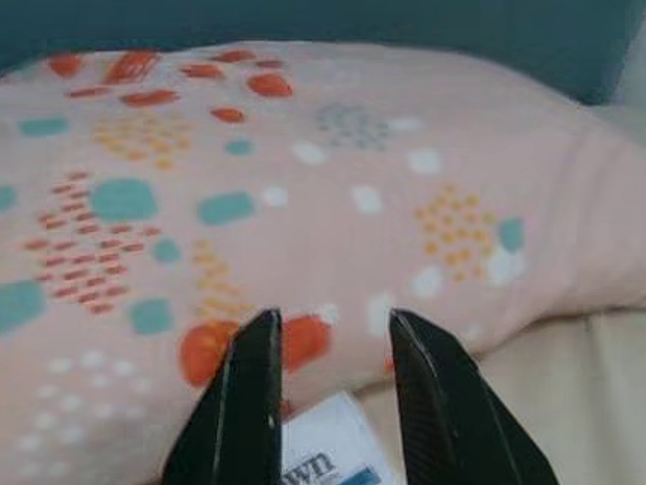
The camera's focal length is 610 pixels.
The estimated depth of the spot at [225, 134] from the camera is 34 centimetres.
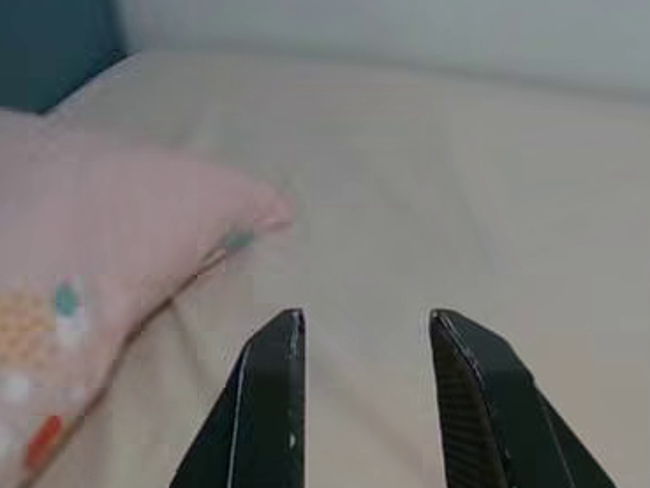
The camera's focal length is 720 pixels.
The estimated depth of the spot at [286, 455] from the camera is 8 centimetres.
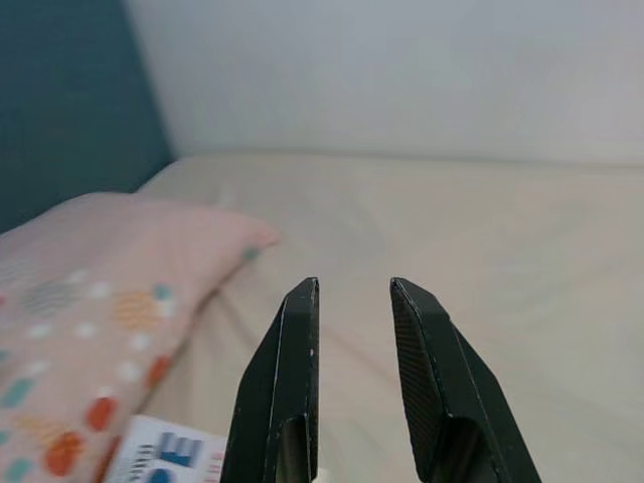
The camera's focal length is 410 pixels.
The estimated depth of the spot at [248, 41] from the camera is 87 centimetres.
